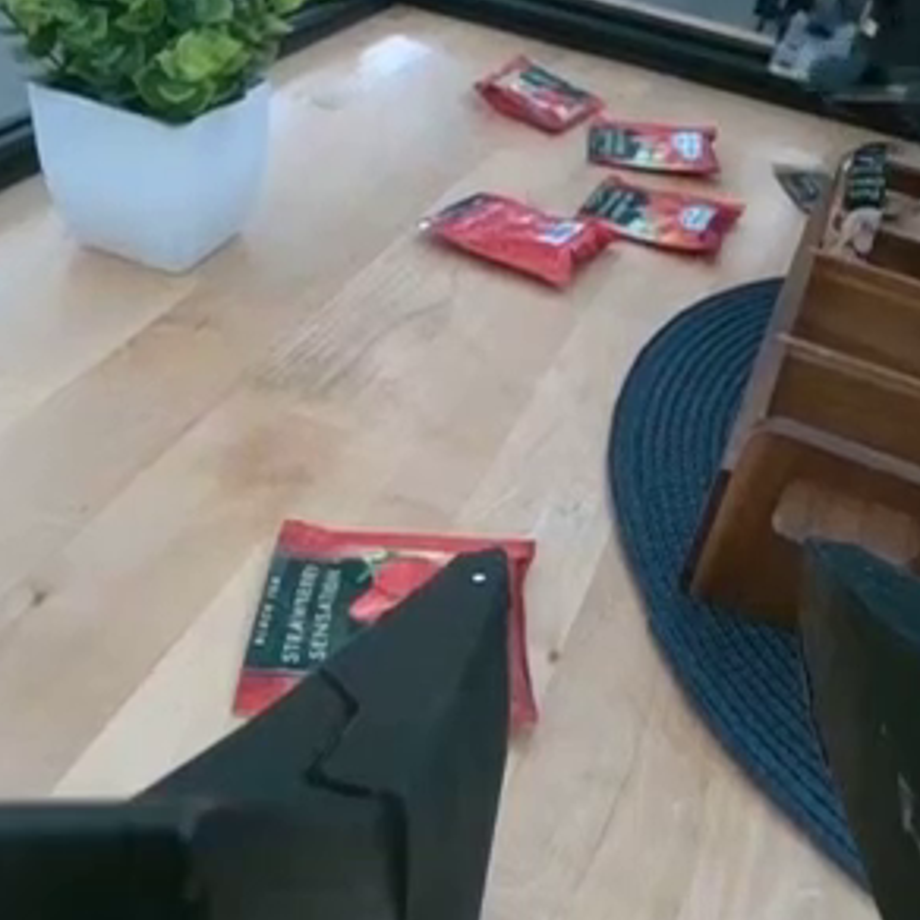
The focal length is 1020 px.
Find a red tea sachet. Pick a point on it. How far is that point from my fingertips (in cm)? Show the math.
Where the fingertips would meet: pixel (648, 569), depth ≈ 11.0 cm
Red tea sachet: pixel (682, 222), depth ≈ 51.9 cm
Ahead = object depth - fingertip depth = 51.9 - 11.0 = 40.9 cm
Right of the fingertips ≈ 5.5 cm
Down from the fingertips ≈ -10.5 cm
Total distance = √(ahead² + right² + down²) = √(40.9² + 5.5² + (-10.5)²) = 42.6 cm
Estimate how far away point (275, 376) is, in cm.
36.8
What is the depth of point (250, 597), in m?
0.285
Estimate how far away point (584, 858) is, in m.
0.239
